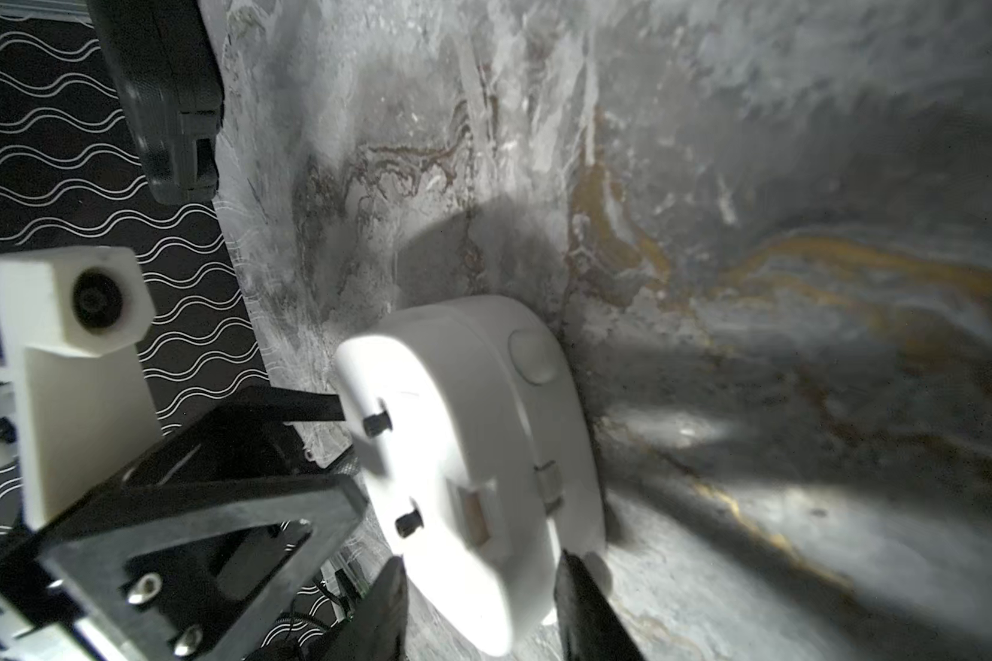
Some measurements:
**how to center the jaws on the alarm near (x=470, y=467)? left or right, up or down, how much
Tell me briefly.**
Just 0.004 m to the left and 0.025 m up.

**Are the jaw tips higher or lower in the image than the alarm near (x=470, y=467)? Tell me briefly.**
The jaw tips are lower in the image.

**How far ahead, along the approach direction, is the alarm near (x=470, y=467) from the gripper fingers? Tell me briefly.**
0.008 m along the approach axis.

